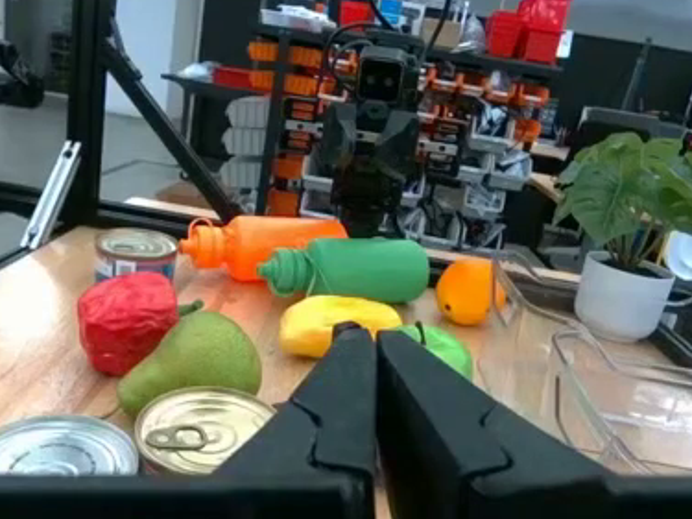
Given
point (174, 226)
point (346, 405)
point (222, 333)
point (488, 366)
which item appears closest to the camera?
point (346, 405)

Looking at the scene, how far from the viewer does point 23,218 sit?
80.3cm

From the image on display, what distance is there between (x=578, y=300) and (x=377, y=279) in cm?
26.6

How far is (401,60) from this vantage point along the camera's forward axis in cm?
57.5

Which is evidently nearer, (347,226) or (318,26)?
(347,226)

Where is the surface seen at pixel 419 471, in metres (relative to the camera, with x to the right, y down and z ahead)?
(0.009, 0.026, 0.075)

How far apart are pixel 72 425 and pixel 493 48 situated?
2.14 meters

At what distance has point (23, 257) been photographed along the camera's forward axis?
63.4cm

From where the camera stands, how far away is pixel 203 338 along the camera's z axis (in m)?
0.39

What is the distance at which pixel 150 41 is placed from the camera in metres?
4.71

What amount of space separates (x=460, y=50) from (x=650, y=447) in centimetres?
191.5

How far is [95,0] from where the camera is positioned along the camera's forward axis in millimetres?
675

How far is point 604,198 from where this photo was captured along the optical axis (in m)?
0.66

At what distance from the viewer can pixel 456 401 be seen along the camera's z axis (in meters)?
0.08

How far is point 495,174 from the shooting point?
2.25 m

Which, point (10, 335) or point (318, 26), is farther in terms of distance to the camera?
point (318, 26)

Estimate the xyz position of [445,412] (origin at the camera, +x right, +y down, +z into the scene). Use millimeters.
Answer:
(12, 18, 73)

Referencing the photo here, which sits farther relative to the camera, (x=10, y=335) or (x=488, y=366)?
(x=488, y=366)

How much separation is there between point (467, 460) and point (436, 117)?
2274 mm

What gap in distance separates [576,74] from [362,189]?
3596 millimetres

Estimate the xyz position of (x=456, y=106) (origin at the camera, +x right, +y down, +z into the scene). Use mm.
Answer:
(410, -573, 2253)

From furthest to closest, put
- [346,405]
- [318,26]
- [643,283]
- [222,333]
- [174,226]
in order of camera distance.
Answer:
[318,26] → [174,226] → [643,283] → [222,333] → [346,405]

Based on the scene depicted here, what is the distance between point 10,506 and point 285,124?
2790 millimetres
